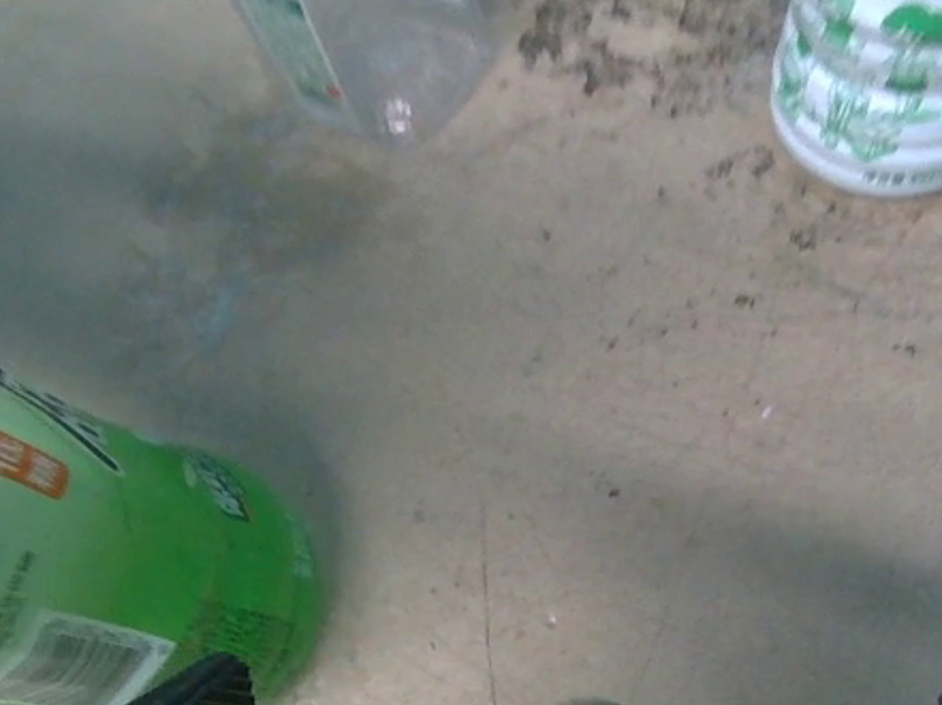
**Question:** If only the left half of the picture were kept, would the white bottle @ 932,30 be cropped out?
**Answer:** yes

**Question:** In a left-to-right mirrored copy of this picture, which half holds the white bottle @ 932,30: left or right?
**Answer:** left

